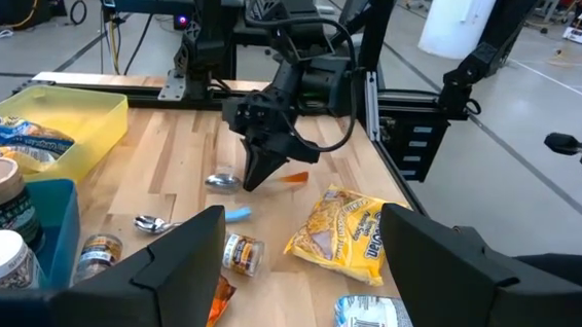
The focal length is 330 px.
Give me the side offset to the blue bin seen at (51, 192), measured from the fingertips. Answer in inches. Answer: 11.1 in left, approximately.
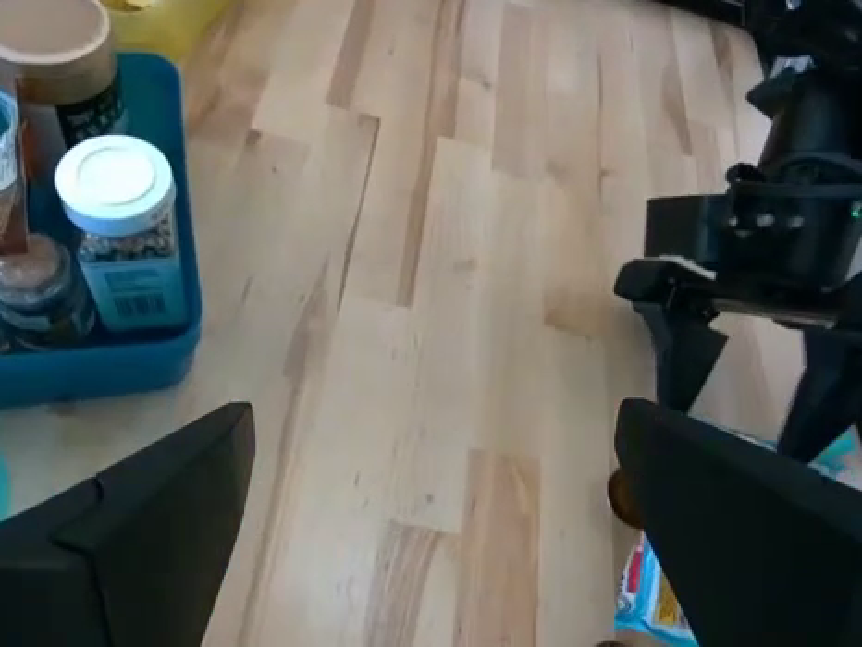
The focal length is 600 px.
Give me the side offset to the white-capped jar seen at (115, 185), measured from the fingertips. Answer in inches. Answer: 4.7 in left, approximately.
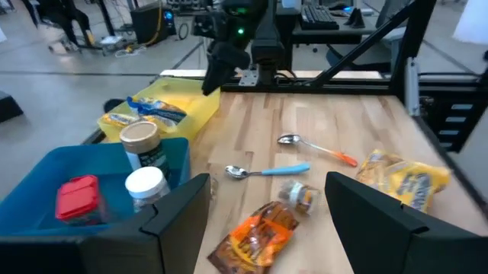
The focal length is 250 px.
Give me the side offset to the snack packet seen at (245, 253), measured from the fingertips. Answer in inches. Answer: 0.5 in left, approximately.
